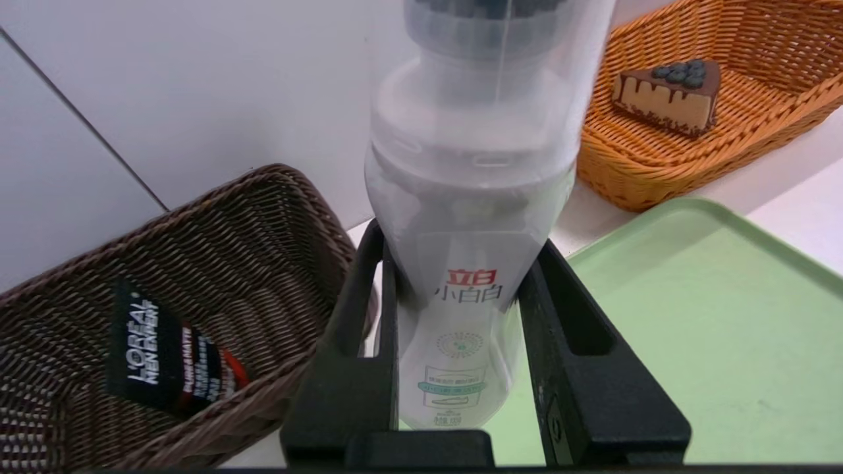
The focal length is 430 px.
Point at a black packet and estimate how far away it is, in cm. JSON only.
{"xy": [171, 372], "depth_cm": 25.0}
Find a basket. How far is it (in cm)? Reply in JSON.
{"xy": [771, 40], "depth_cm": 43.0}
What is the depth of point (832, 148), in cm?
38.2
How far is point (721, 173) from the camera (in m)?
0.381
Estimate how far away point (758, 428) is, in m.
0.253
